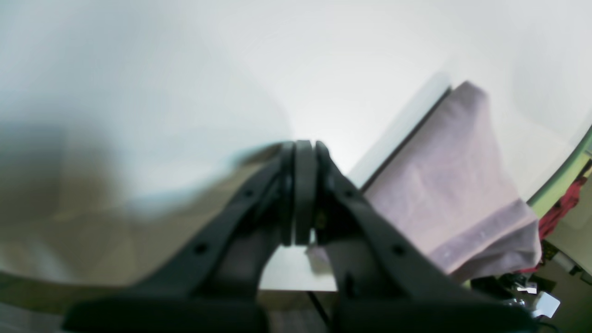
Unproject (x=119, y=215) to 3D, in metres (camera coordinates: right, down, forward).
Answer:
(-0.077, 0.020, 0.105)

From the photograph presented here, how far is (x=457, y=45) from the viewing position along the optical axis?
0.479ft

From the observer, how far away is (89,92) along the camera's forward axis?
0.255 ft

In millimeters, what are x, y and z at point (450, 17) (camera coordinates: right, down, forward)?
(79, -80, 131)

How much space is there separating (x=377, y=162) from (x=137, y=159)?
136mm

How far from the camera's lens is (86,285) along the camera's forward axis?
0.116 m

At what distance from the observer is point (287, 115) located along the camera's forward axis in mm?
117

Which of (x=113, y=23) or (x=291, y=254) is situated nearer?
(x=113, y=23)

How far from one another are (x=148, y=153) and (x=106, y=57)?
0.115 ft

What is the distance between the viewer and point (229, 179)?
121mm

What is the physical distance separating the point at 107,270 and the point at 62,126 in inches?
2.92

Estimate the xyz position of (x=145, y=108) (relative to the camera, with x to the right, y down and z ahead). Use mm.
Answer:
(-54, -21, 88)

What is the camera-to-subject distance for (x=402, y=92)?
0.145 meters

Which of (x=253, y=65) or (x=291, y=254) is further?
(x=291, y=254)

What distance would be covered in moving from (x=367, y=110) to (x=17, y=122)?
14.0 cm

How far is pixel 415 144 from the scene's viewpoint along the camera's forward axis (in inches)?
6.65

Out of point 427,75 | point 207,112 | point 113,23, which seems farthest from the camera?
point 427,75

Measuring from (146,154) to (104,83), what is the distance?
0.028 metres

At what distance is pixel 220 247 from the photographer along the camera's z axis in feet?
0.208

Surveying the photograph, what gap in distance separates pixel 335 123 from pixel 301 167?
0.153ft

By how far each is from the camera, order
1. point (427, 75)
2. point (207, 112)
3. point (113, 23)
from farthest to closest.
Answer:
point (427, 75) → point (207, 112) → point (113, 23)

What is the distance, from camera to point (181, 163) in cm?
10.5

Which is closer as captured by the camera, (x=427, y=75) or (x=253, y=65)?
(x=253, y=65)
